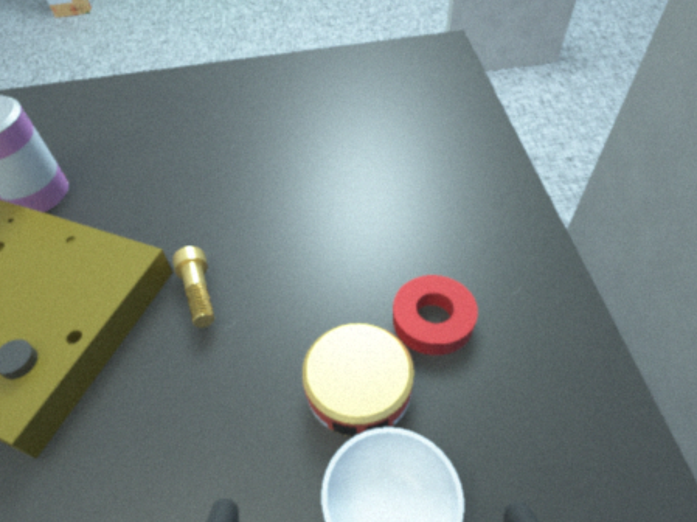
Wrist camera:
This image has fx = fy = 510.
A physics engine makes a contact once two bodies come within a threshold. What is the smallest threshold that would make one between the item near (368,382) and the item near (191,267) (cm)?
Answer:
9.7 cm
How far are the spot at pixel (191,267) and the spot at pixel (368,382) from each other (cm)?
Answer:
20.3 cm
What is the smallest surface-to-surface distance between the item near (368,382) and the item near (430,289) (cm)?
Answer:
1.5 cm
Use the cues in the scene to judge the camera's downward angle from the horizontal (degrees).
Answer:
51 deg
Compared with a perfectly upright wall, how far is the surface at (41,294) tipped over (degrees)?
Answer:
90 deg
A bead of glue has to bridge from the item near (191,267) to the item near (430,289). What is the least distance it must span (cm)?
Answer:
15.7 cm
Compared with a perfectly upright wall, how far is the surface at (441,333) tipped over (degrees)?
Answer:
90 deg
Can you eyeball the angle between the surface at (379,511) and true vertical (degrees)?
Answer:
90 deg
